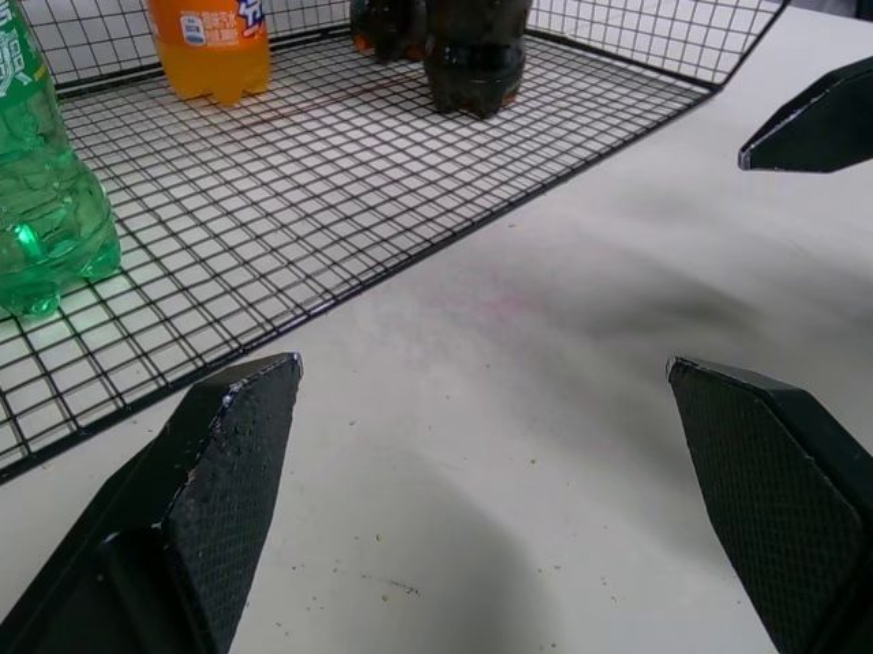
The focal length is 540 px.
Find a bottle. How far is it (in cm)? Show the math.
Position in the image: (210, 41)
Edges: (158, 53), (269, 53)
Span in pixels = 269 - 158 = 111 px
True span ≈ 5.8 cm
Distance from the camera = focal length × true span / span in pixels = 540 × 5.8 / 111 = 28.2 cm
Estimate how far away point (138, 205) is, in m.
0.244
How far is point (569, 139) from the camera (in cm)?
30.0
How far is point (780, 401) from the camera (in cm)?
7.2
